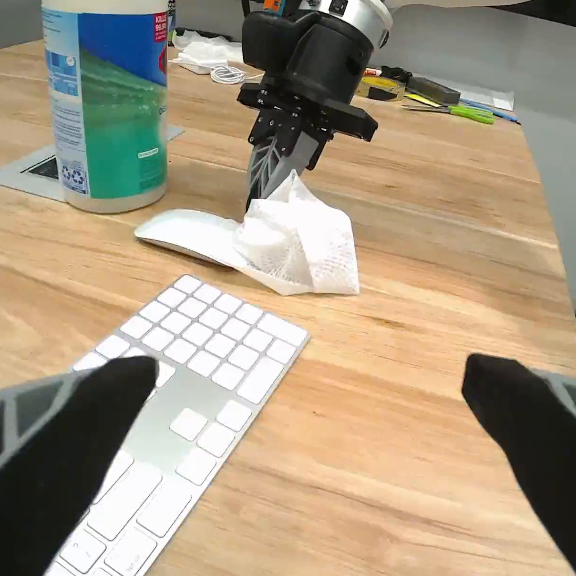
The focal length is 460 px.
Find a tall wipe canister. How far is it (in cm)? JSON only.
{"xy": [104, 14], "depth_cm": 34.4}
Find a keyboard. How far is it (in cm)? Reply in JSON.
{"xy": [223, 352], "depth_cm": 30.5}
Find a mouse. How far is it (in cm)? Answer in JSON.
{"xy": [201, 234], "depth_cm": 40.3}
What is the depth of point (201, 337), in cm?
31.3
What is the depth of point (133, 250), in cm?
39.9
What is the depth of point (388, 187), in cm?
58.4
